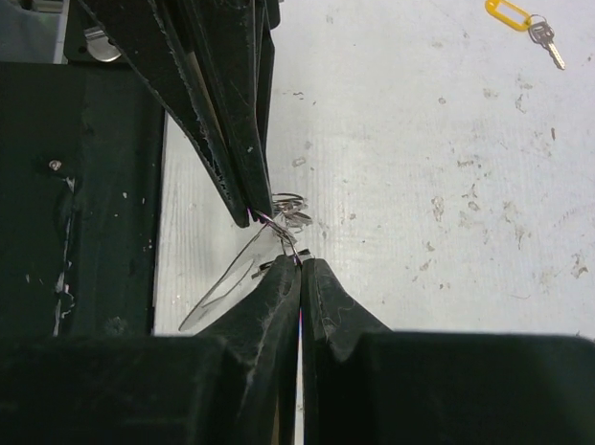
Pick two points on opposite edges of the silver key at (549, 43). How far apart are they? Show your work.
Physical span ≈ 5.1 cm
Endpoints: (534, 23), (565, 64)
Span in the image = √((565 − 534)² + (64 − 23)²) = 51 px
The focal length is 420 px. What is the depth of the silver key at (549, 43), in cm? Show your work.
Depth = focal length × physical span / span in the image = 420 × 5.1 / 51 = 42.0 cm
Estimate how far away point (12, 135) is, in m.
0.321
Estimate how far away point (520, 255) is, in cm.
35.1
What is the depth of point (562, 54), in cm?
40.5
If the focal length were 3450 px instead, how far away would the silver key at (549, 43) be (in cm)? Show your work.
Depth = focal length × physical span / span in the image = 3450 × 5.1 / 51 = 345.0 cm
